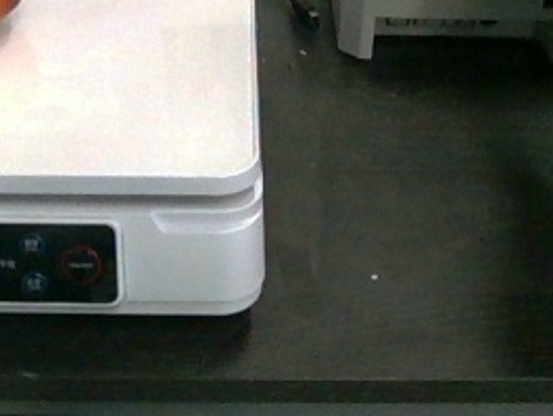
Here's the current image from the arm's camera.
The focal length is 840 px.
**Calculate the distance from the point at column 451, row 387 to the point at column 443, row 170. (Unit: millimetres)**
My estimate is 164 mm.

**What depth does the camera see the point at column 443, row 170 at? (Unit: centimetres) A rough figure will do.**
About 51 cm from the camera.

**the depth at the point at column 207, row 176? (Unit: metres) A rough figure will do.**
The point at column 207, row 176 sits about 0.35 m away.

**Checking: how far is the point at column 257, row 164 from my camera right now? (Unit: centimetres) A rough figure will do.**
The camera is 36 cm from the point at column 257, row 164.

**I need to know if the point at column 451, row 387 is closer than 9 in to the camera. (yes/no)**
No

